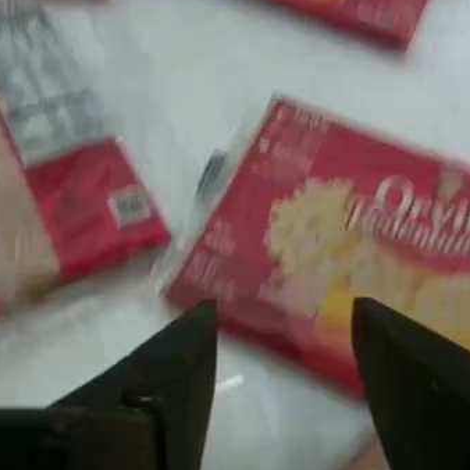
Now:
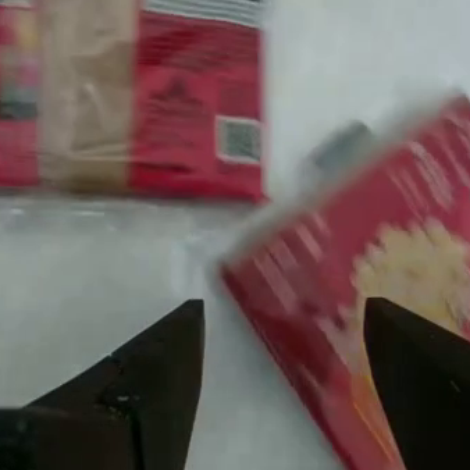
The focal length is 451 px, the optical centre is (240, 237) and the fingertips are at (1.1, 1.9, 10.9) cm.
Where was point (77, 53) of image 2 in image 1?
out of view
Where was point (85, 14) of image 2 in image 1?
out of view
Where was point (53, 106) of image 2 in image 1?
out of view
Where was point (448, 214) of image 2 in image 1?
[315, 171]
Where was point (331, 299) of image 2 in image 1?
[262, 272]
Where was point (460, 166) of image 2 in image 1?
[305, 138]
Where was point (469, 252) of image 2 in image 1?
[351, 186]
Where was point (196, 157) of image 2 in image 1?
[104, 232]
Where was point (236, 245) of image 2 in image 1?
[172, 277]
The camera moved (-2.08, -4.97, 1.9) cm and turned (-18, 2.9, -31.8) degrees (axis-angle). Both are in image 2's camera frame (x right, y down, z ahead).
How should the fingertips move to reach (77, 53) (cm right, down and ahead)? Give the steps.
Match in image 1: out of view, so can't triangulate
Estimated depth ~ 11.0 cm
Right of the camera = (x - centre x) * depth / focal length = (77 - 240) * 11.0 / 451 = -4.0 cm
Down from the camera = (y - centre y) * depth / focal length = (53 - 237) * 11.0 / 451 = -4.5 cm
From the fingertips = (right, down, depth) - fingertips = (-4.0, -4.5, 11.0) - (1.1, 1.9, 10.9) = (-5.1, -6.4, 0.1) cm
Would closing now pinch that exact spot? no
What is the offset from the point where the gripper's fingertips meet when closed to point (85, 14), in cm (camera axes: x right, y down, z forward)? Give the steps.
Match in image 1: out of view, so can't triangulate
Estimated depth ~ 11.1 cm
Right of the camera = (x - centre x) * depth / focal length = (85 - 240) * 11.1 / 451 = -3.8 cm
Down from the camera = (y - centre y) * depth / focal length = (14 - 237) * 11.1 / 451 = -5.5 cm
From the fingertips = (right, down, depth) - fingertips = (-3.8, -5.5, 11.1) - (1.1, 1.9, 10.9) = (-4.9, -7.4, 0.2) cm
Would closing now pinch that exact spot? no
